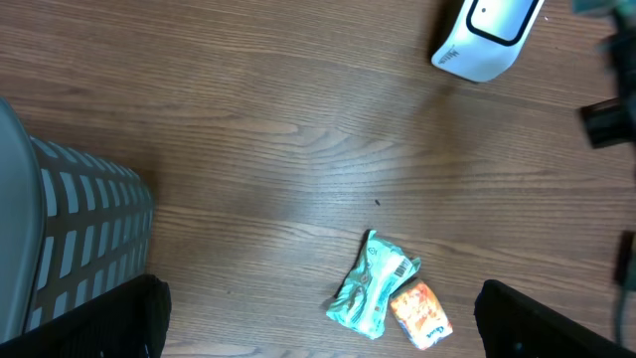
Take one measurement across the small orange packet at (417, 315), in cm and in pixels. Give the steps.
Actual size ≈ 5.5 cm
Endpoints: (401, 326), (438, 303)
Apparent size = sqrt((438 - 401)^2 + (326 - 303)^2) = 44 px
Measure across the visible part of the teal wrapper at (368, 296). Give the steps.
Actual size ≈ 11.2 cm
Endpoints: (352, 328), (396, 246)
Apparent size = sqrt((396 - 352)^2 + (328 - 246)^2) = 93 px
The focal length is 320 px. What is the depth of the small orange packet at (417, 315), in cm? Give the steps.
Distance from the camera = focal length * actual size / apparent size = 320 * 5.5 / 44 = 40.0 cm
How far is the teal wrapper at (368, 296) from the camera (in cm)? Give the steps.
Distance from the camera = focal length * actual size / apparent size = 320 * 11.2 / 93 = 38.5 cm
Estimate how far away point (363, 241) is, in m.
0.42
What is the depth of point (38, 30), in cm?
37.3
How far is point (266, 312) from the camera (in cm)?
40.5
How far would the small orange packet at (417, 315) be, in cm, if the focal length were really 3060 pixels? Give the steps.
Distance from the camera = focal length * actual size / apparent size = 3060 * 5.5 / 44 = 382.5 cm
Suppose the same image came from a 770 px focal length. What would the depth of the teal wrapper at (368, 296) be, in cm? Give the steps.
Distance from the camera = focal length * actual size / apparent size = 770 * 11.2 / 93 = 92.7 cm
